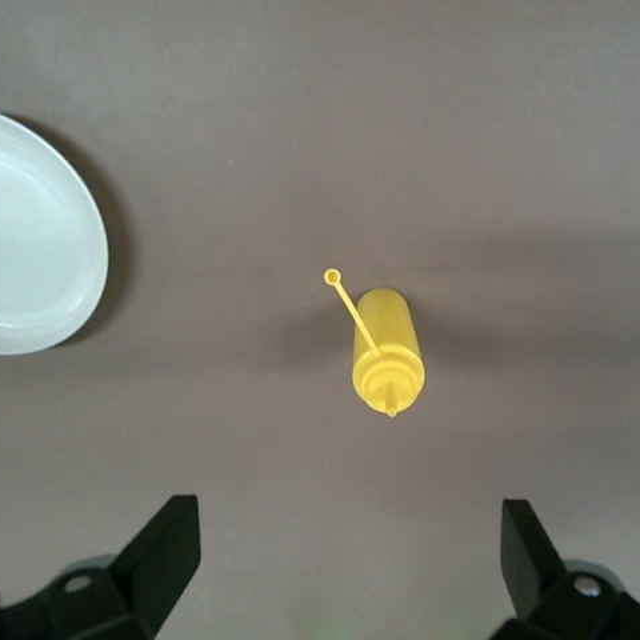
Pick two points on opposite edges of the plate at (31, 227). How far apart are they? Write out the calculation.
Physical size ≈ 18.0 cm
Edge pixels: (33, 134), (33, 351)
Apparent size = 351 − 134 = 217 px
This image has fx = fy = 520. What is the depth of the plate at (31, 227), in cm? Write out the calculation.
Distance = focal length × physical size / apparent size = 520 × 18.0 / 217 = 43.1 cm
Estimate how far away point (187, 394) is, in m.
0.486
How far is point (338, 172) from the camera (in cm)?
42.5
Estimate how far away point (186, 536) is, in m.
0.142
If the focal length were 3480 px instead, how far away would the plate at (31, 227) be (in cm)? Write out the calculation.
Distance = focal length × physical size / apparent size = 3480 × 18.0 / 217 = 288.7 cm
